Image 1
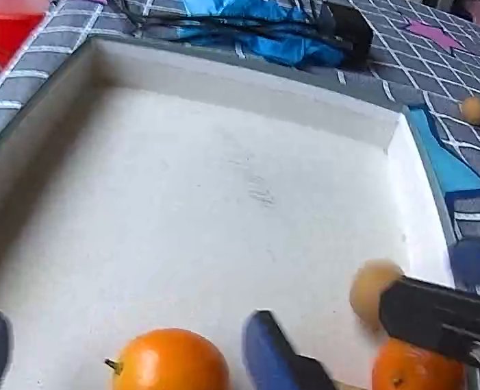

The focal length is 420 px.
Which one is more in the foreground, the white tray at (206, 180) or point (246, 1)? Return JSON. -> {"result": "white tray at (206, 180)"}
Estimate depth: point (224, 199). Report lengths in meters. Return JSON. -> {"result_m": 0.205}
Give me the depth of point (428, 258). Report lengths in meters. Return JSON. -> {"result_m": 0.188}
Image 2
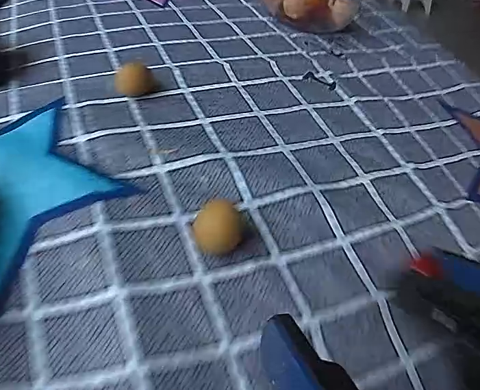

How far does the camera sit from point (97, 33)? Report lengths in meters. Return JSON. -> {"result_m": 0.358}
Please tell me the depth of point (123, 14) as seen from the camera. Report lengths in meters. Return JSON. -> {"result_m": 0.392}
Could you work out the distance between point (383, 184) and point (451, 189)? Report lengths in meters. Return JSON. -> {"result_m": 0.065}
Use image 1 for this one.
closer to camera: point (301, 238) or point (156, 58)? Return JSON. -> {"result": "point (301, 238)"}
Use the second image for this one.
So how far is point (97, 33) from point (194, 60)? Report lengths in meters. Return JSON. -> {"result_m": 0.101}
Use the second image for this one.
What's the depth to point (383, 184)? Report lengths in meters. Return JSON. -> {"result_m": 0.275}
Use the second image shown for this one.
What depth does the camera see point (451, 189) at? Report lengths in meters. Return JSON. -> {"result_m": 0.287}
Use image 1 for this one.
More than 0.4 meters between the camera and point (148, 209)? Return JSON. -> {"result": false}
